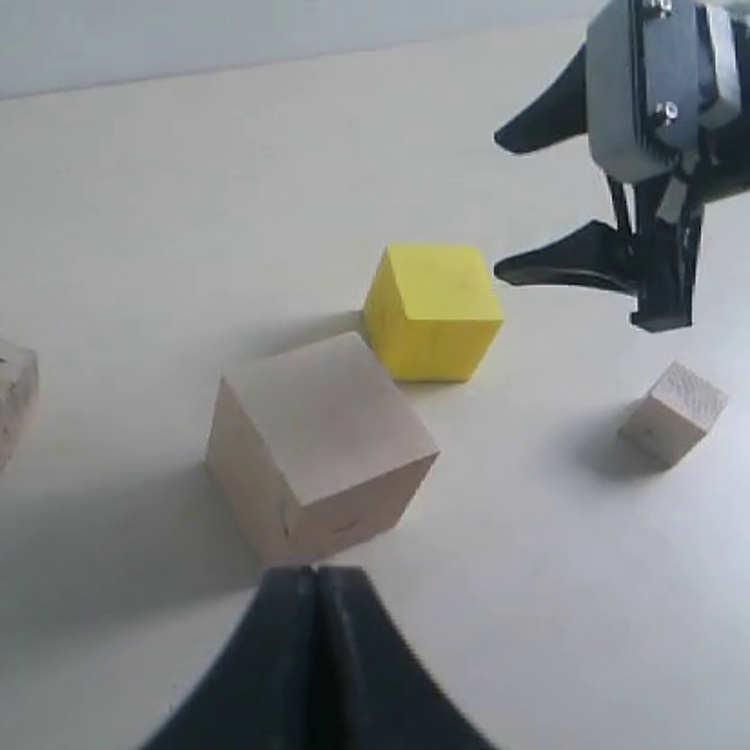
Could you estimate how far the yellow cube at (433, 313) is from the camera? Roughly is fine.
Measured from the camera, the yellow cube at (433, 313) is 50 cm away.
For the large pale wooden cube at (320, 454), is its width over 7.2 cm?
Yes.
Depth estimate for the large pale wooden cube at (320, 454), please. Roughly is fine.
From the lens, the large pale wooden cube at (320, 454) is about 41 cm away.
